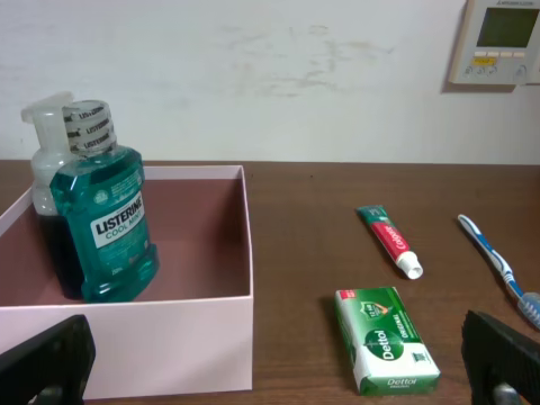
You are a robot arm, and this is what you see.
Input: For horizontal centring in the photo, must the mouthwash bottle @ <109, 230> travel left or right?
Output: Right.
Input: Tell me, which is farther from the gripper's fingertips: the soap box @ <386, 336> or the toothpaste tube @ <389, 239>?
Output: The toothpaste tube.
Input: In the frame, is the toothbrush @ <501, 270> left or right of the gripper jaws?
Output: Right.
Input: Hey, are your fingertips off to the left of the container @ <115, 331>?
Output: No.
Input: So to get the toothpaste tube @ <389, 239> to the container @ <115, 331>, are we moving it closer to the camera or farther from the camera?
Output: Closer.
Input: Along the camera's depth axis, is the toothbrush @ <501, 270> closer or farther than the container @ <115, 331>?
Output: Farther.
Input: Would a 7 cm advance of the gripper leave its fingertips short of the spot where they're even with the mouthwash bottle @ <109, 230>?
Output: Yes.
